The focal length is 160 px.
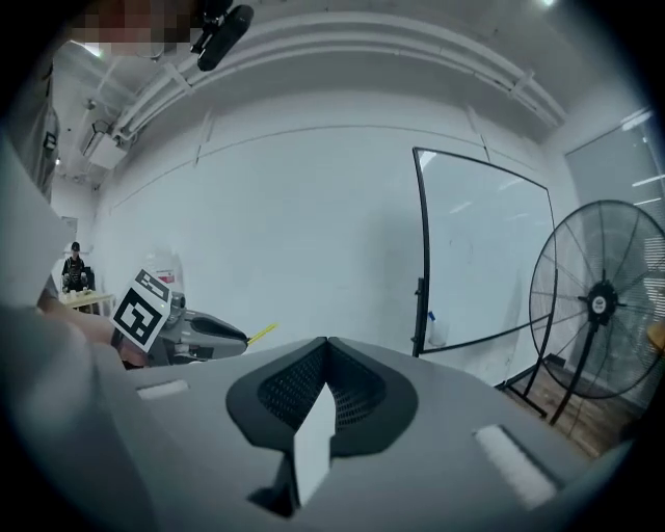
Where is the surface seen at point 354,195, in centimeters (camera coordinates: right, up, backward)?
(13.9, 40.4, -88.5)

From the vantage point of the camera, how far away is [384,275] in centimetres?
86.7

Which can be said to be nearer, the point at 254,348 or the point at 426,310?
the point at 426,310

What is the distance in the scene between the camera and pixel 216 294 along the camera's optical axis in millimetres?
963

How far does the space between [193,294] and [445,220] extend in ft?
5.424

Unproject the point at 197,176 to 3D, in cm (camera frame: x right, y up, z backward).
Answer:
(-113.3, 74.6, -99.1)

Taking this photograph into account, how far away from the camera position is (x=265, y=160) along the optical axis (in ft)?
3.069

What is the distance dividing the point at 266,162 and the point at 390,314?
127.5cm

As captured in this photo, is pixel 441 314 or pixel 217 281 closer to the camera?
pixel 441 314

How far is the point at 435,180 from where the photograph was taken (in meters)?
0.549

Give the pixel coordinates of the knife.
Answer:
(262, 333)

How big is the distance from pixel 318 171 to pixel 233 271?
854 mm

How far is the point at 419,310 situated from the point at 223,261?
1.174m

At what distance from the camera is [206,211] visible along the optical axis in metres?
0.976

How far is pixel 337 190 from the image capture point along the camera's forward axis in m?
0.894

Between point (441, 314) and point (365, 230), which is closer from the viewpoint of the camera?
point (441, 314)

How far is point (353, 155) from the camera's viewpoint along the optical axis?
2.903 feet

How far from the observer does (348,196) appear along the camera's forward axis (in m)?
0.888
